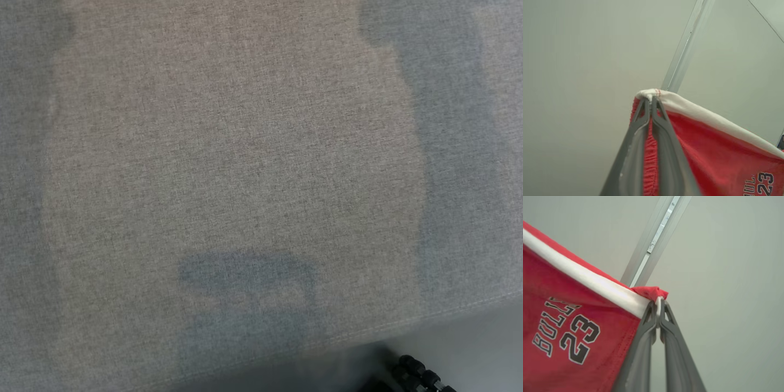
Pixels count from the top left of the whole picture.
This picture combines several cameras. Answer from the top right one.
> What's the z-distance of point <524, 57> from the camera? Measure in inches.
Close to 11.7 inches.
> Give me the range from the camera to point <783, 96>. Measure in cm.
The depth is 90.9 centimetres.
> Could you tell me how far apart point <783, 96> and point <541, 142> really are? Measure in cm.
About 133.2 centimetres apart.
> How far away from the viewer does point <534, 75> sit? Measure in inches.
Maybe 12.4 inches.
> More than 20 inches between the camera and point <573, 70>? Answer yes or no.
no
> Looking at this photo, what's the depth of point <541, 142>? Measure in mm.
That's 356 millimetres.
